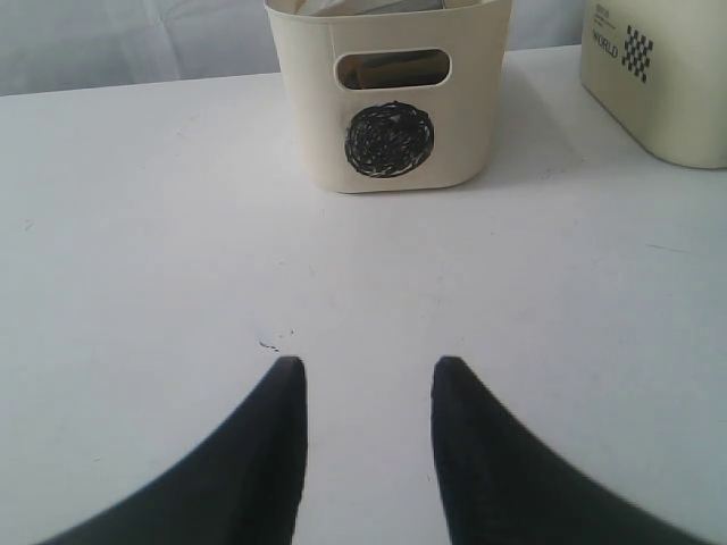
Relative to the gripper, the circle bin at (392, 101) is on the right.
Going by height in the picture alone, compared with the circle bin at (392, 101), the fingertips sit lower.
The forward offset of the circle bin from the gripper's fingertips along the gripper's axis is 0.267m.
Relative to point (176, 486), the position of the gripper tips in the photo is higher.
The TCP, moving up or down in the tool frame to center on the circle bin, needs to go 0.034m up.
